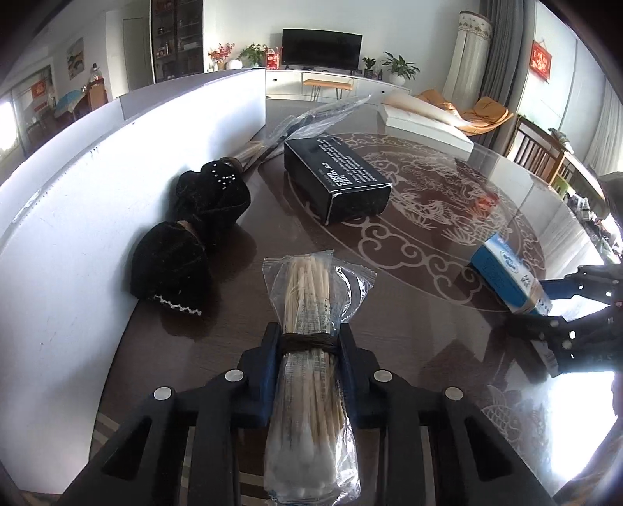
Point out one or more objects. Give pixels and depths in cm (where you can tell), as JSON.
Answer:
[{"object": "dark table", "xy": [409, 319], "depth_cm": 14.4}, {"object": "curved white board", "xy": [78, 195]}, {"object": "black carton", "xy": [335, 179], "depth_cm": 17.4}]

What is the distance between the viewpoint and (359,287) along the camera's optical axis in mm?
144

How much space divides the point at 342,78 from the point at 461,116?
1.38 meters

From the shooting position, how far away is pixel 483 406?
4.13 inches

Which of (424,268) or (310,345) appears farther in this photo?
(424,268)

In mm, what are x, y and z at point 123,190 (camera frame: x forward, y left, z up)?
(104, 104, 46)

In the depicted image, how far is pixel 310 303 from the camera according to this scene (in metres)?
0.12

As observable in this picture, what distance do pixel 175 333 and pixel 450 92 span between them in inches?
126.89

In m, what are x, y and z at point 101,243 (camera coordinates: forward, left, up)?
(0.095, 0.110, 0.014)

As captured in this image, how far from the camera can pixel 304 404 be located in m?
0.09

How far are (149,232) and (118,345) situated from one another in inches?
3.04

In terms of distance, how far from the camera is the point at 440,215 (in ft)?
0.72

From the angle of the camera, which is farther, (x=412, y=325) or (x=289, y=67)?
(x=289, y=67)

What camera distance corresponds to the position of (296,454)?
71 mm

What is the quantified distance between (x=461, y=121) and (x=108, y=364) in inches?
27.44

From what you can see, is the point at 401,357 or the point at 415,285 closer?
the point at 401,357

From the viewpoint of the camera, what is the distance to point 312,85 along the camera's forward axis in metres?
2.15

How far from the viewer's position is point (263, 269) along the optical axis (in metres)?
0.16
